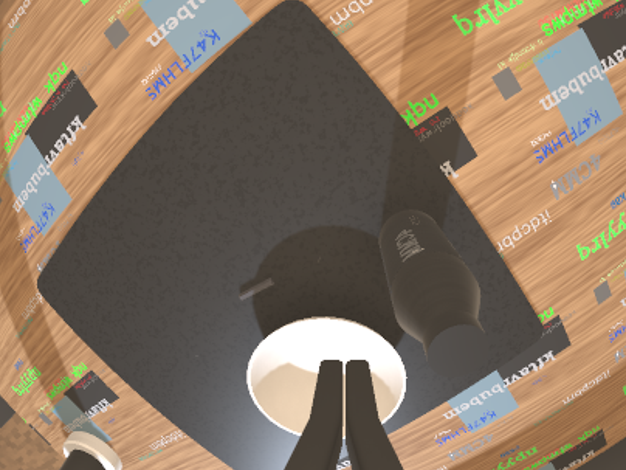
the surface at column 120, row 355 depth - 38 cm
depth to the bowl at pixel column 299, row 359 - 36 cm
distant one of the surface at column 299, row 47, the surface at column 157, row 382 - the surface at column 157, row 382
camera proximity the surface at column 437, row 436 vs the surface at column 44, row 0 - the surface at column 44, row 0
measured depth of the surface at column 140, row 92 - 30 cm
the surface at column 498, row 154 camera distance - 29 cm
